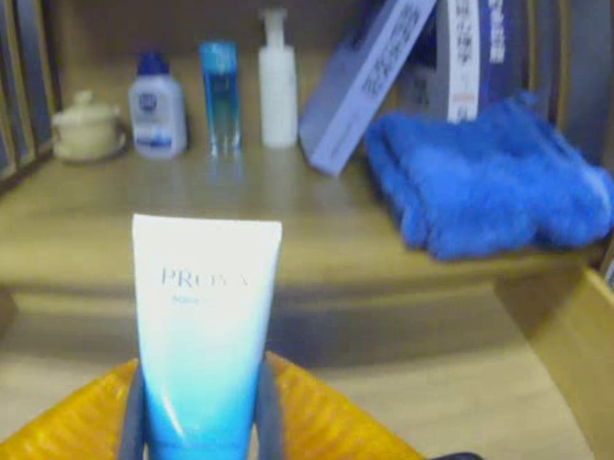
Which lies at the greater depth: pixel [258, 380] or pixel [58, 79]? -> I'd go with pixel [58, 79].
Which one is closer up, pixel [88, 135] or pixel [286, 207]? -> The closer one is pixel [286, 207].
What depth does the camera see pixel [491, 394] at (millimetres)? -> I'd estimate 287 mm.
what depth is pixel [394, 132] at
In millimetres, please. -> It's about 305 mm away.
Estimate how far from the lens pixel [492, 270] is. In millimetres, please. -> Estimated at 235 mm.
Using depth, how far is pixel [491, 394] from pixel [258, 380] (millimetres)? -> They're about 234 mm apart.
